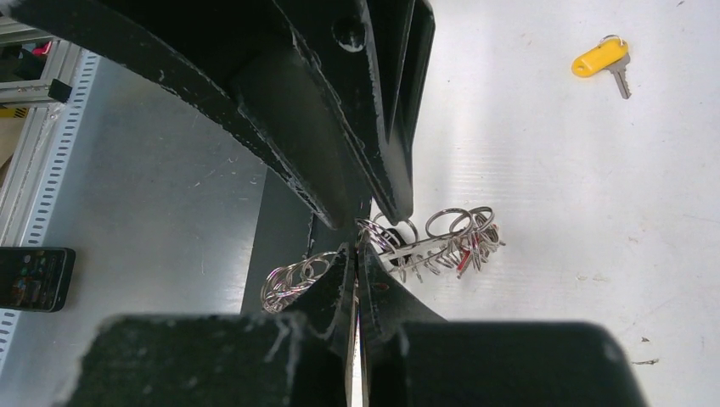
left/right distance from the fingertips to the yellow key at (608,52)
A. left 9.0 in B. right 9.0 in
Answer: B
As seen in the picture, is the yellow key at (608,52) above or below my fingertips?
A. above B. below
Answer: A
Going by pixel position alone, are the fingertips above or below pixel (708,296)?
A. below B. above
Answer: B
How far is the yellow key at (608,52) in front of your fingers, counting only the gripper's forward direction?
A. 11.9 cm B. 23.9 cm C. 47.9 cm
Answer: B
